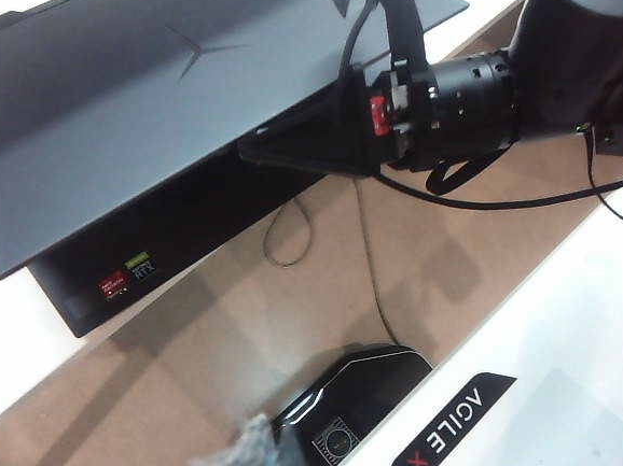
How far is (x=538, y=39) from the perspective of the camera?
0.238 m

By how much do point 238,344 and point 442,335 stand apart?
19.85 inches

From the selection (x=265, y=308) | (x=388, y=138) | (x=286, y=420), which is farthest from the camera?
(x=265, y=308)

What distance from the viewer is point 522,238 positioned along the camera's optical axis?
1343mm

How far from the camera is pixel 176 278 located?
1.219 ft

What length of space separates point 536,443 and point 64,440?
0.955m

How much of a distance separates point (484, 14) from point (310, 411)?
79.5 cm

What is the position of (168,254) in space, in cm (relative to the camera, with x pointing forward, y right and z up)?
(37.5, -10.9, -1.6)

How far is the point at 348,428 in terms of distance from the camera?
983mm

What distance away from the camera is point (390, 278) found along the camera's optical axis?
1.240m

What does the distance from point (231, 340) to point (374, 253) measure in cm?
41.9

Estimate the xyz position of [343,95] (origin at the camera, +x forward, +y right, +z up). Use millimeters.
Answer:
(271, 18, 76)

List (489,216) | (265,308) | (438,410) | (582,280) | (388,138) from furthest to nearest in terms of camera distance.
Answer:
(489,216) → (265,308) → (582,280) → (438,410) → (388,138)

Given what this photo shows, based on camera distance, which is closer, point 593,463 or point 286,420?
point 593,463

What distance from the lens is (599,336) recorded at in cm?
44.1

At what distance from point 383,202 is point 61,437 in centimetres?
91.3

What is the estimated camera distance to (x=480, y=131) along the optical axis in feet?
0.894

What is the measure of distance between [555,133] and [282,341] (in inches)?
37.13

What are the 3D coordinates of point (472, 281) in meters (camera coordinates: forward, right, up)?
(1.276, 0.423, -0.128)

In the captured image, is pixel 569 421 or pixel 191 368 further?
pixel 191 368

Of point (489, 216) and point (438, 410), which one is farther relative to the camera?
point (489, 216)

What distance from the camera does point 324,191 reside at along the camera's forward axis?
1.285 meters

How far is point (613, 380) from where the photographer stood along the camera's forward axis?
1.410 feet
